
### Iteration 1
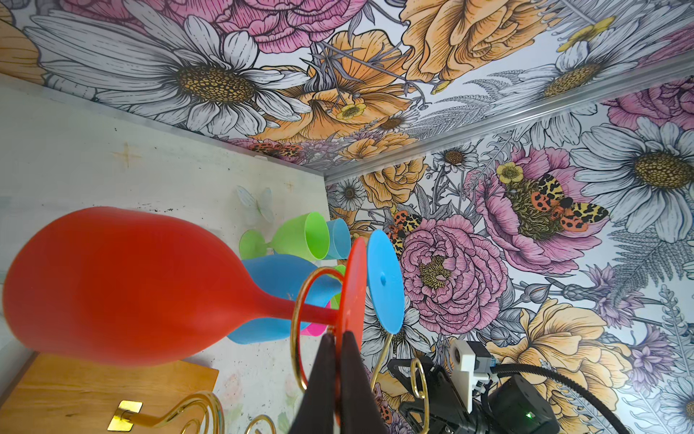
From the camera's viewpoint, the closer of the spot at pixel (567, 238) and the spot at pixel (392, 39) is the spot at pixel (392, 39).
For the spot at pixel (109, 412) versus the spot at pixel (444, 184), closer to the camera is the spot at pixel (109, 412).
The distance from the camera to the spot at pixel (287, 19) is 28.3 centimeters.

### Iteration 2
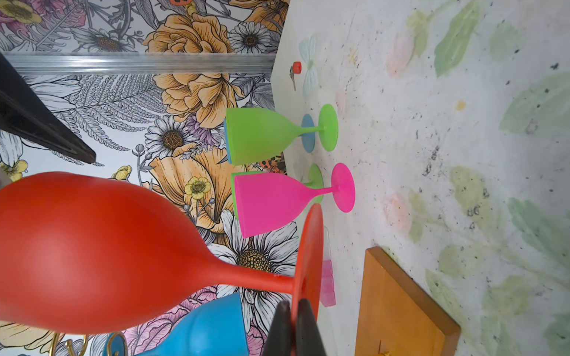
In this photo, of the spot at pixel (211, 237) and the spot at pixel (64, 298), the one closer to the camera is the spot at pixel (64, 298).

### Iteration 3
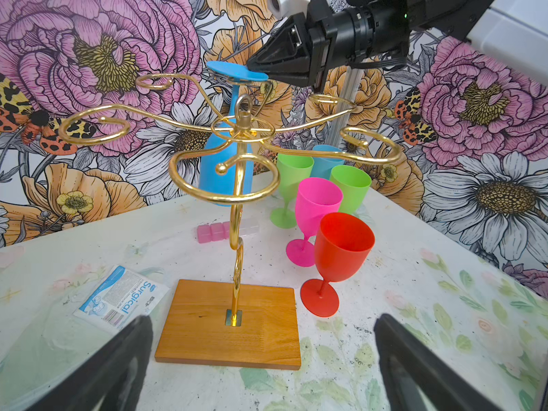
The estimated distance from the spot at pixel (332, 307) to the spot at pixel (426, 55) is 68.0 centimeters.
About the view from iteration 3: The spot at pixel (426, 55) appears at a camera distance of 64.6 centimeters.
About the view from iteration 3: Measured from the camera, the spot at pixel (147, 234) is 50.8 centimeters away.
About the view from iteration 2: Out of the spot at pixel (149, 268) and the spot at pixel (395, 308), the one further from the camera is the spot at pixel (395, 308).
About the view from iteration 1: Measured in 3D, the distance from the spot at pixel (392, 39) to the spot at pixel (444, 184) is 51.8 centimeters.
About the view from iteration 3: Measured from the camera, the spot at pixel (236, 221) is 22.9 centimeters away.
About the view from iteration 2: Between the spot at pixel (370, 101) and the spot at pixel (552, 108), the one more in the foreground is the spot at pixel (552, 108).
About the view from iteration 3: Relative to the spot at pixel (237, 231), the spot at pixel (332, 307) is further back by 20.9 centimeters.
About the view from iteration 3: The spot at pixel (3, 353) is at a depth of 31.5 centimeters.
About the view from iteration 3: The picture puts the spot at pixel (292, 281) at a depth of 47.5 centimeters.
